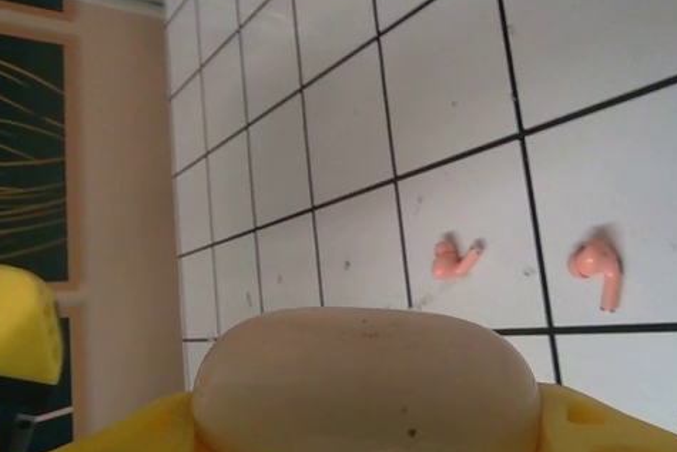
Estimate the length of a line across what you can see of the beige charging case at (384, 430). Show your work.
Real span ≈ 4.7 cm
Edges: (197, 425), (538, 435)
Apparent span = √((538 - 197)² + (435 - 425)²) = 341 px
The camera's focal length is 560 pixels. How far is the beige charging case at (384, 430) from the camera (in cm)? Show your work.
Distance = focal length × real span / apparent span = 560 × 4.7 / 341 = 7.7 cm
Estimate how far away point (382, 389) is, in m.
0.08
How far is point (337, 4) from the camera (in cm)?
42.1
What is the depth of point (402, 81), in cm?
36.3
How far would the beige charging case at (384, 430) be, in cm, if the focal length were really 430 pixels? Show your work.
Distance = focal length × real span / apparent span = 430 × 4.7 / 341 = 5.9 cm
